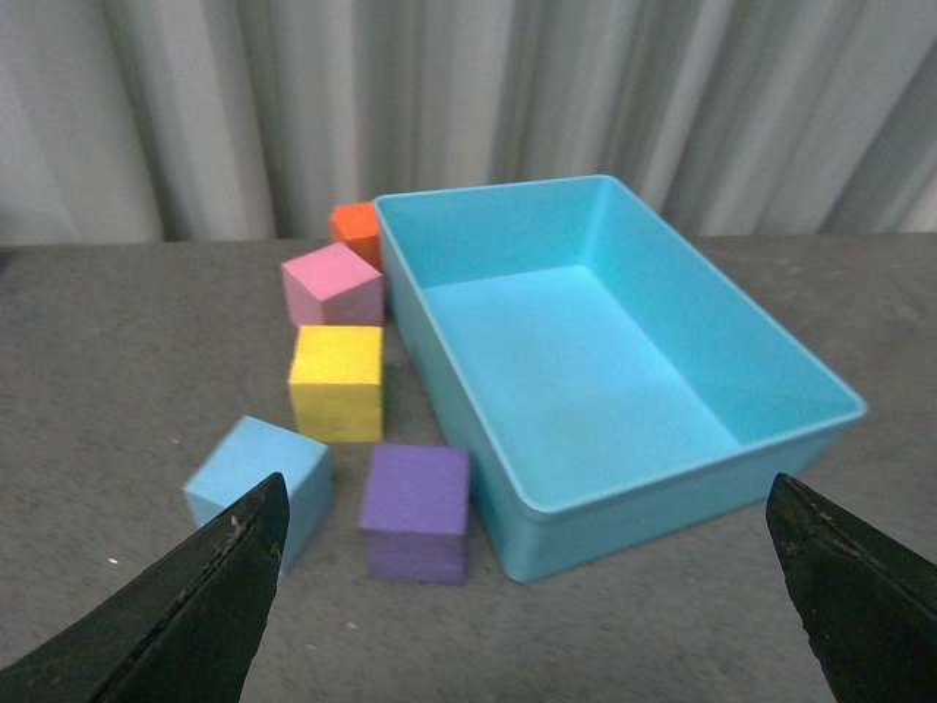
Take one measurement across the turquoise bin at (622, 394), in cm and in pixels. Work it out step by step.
Physical size ≈ 24.4 cm
Edge pixels: (434, 408), (727, 279)
Size in pixels = √((727 − 434)² + (408 − 279)²) = 320 px
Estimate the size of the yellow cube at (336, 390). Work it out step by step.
Physical size ≈ 8.2 cm
Edge pixels: (336, 325), (336, 441)
Size in pixels = 441 − 325 = 116 px
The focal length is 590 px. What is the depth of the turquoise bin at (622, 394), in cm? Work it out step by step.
Depth = focal length × physical size / size in pixels = 590 × 24.4 / 320 = 45.0 cm
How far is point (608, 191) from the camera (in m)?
0.57
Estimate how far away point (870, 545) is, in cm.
7.8
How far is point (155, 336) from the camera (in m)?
0.49
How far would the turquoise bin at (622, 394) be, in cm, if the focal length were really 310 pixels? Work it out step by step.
Depth = focal length × physical size / size in pixels = 310 × 24.4 / 320 = 23.6 cm
